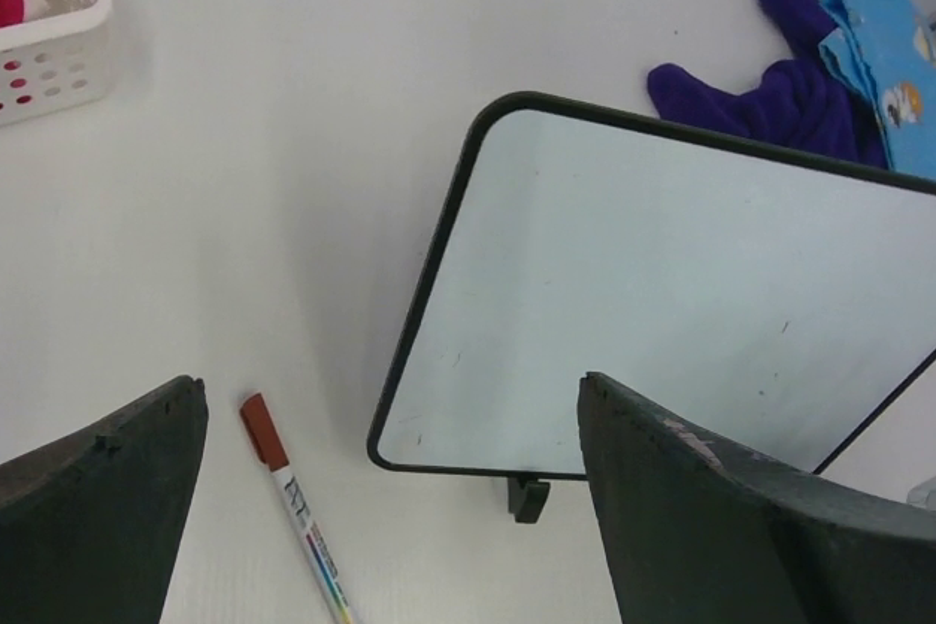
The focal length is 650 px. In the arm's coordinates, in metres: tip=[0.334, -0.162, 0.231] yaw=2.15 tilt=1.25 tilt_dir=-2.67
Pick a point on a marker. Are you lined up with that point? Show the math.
Marker: at (261, 430)
Going straight down, the gripper lands at: (262, 476)
Offset right in the image: about -0.003 m
Offset up in the image: about 0.023 m
Image right, in the arm's axes = (cos(yaw), sin(yaw)) = (cos(2.15), sin(2.15)) = (-0.547, 0.837)
Image up, in the arm's axes = (-sin(yaw), cos(yaw)) = (-0.837, -0.547)
Move = offset right * image right + offset up * image up = -0.003 * (-0.547, 0.837) + 0.023 * (-0.837, -0.547) = (-0.018, -0.015) m
Goal = tip + move = (0.334, -0.162) + (-0.018, -0.015) = (0.316, -0.177) m
Distance to move = sqrt((-0.018)^2 + (-0.015)^2) = 0.023 m
Lined up (within 0.02 m)? 0.023 >= 0.02, so no
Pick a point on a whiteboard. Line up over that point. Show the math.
Whiteboard: at (665, 256)
Going straight down, the gripper lands at: (262, 476)
Offset right in the image: about 0.147 m
Offset up in the image: about 0.083 m
Image right, in the arm's axes = (cos(yaw), sin(yaw)) = (cos(2.15), sin(2.15)) = (-0.547, 0.837)
Image up, in the arm's axes = (-sin(yaw), cos(yaw)) = (-0.837, -0.547)
Move = offset right * image right + offset up * image up = 0.147 * (-0.547, 0.837) + 0.083 * (-0.837, -0.547) = (-0.150, 0.078) m
Goal = tip + move = (0.334, -0.162) + (-0.150, 0.078) = (0.184, -0.084) m
Distance to move = sqrt((-0.150)^2 + 0.078^2) = 0.169 m
Already lined up (within 0.02 m)? 0.169 >= 0.02, so no
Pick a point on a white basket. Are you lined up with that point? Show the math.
White basket: at (45, 57)
Going straight down, the gripper lands at: (262, 476)
Offset right in the image: about -0.128 m
Offset up in the image: about 0.194 m
Image right, in the arm's axes = (cos(yaw), sin(yaw)) = (cos(2.15), sin(2.15)) = (-0.547, 0.837)
Image up, in the arm's axes = (-sin(yaw), cos(yaw)) = (-0.837, -0.547)
Move = offset right * image right + offset up * image up = -0.128 * (-0.547, 0.837) + 0.194 * (-0.837, -0.547) = (-0.092, -0.213) m
Goal = tip + move = (0.334, -0.162) + (-0.092, -0.213) = (0.242, -0.375) m
Distance to move = sqrt((-0.092)^2 + (-0.213)^2) = 0.232 m
Lined up (within 0.02 m)? 0.232 >= 0.02, so no
